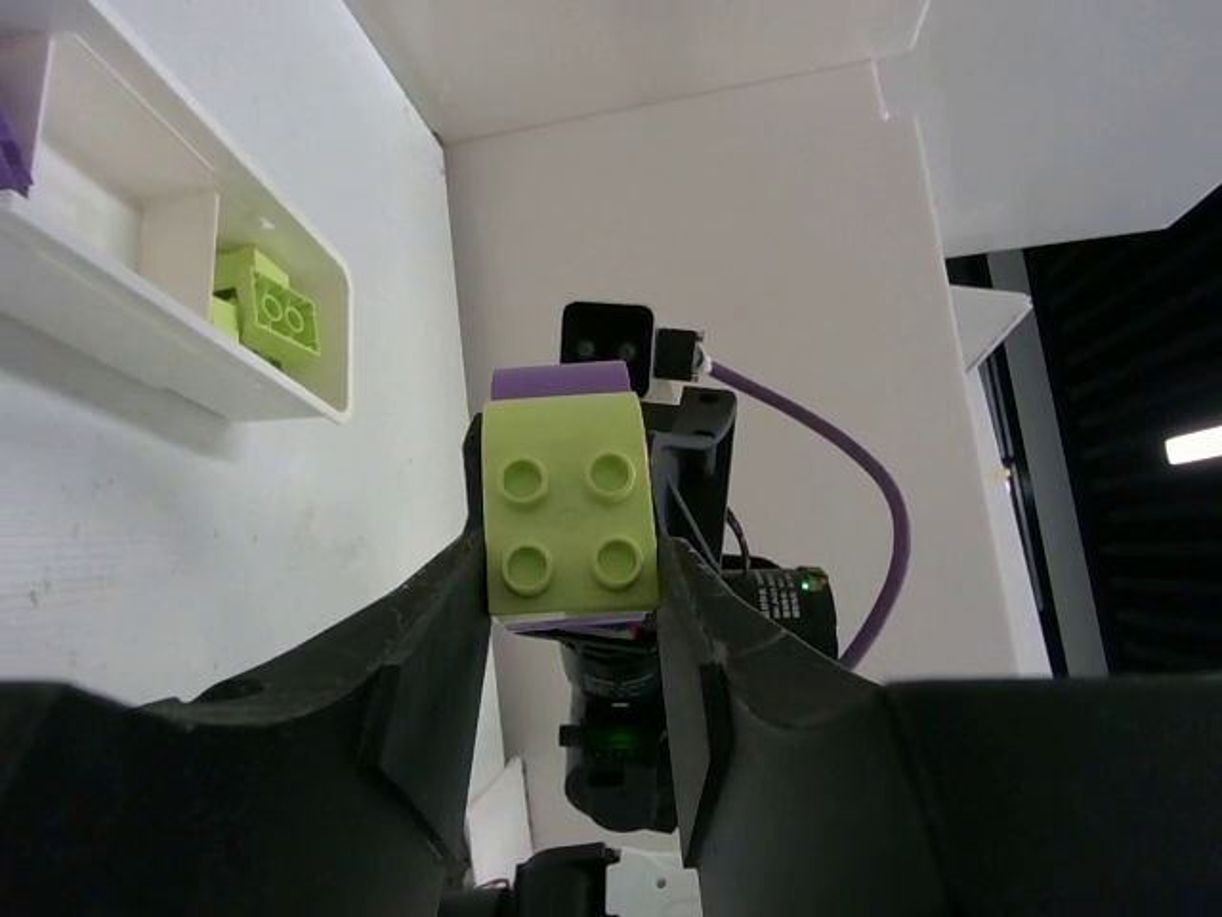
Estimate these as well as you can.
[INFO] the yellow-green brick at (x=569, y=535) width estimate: 0.032 m.
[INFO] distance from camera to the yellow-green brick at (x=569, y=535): 0.144 m.
